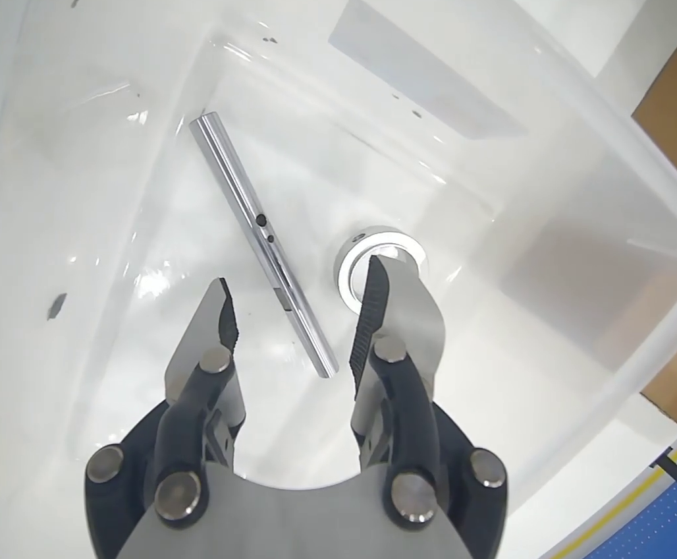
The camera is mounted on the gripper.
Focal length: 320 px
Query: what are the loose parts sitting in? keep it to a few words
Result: a white plastic bin
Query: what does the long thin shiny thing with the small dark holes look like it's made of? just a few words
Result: polished metal
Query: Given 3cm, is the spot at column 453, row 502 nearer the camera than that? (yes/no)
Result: no
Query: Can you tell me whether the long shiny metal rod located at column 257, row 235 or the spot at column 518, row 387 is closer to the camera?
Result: the long shiny metal rod located at column 257, row 235
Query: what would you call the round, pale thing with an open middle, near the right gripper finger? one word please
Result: ring
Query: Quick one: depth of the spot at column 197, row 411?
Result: 6.8cm
